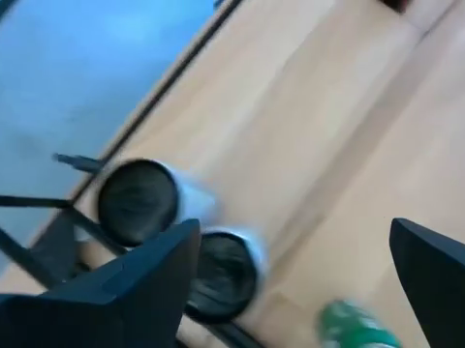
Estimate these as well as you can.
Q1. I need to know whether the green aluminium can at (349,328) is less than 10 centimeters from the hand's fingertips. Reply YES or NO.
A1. NO.

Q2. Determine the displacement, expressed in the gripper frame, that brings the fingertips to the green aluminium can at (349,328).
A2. Right: 6.8 centimeters / down: 17.0 centimeters / forward: 12.2 centimeters.

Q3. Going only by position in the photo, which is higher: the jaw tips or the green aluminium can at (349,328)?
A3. The jaw tips.

